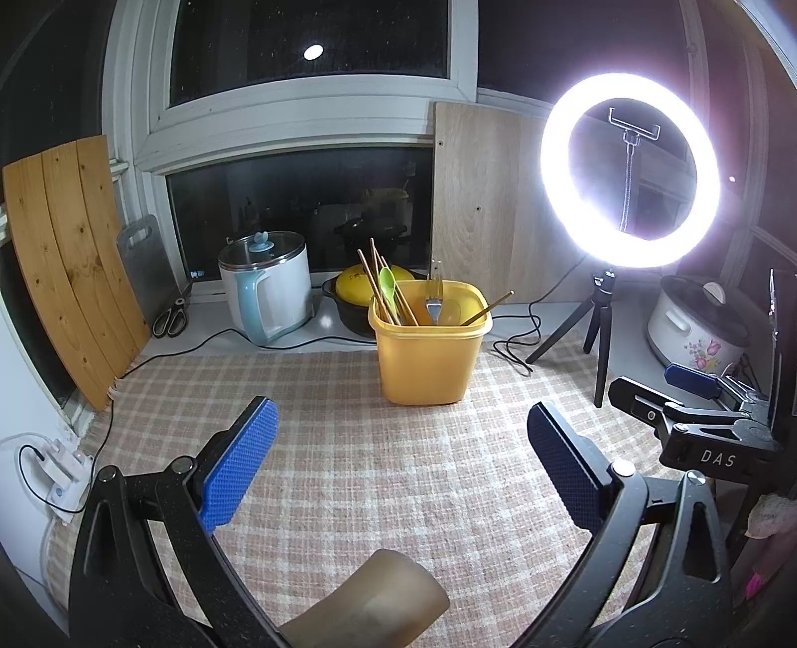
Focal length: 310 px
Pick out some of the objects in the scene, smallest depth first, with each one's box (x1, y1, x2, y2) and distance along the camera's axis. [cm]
yellow plastic bucket: [368, 280, 492, 405], 36.0 cm
green plastic spoon: [378, 267, 401, 322], 39.7 cm
metal fork: [425, 260, 443, 325], 42.2 cm
white electric kettle: [219, 231, 313, 345], 45.5 cm
gray cutting board: [117, 215, 180, 326], 47.0 cm
black pot: [322, 277, 375, 339], 50.7 cm
scissors: [152, 285, 191, 339], 53.6 cm
wooden board: [432, 102, 600, 303], 57.4 cm

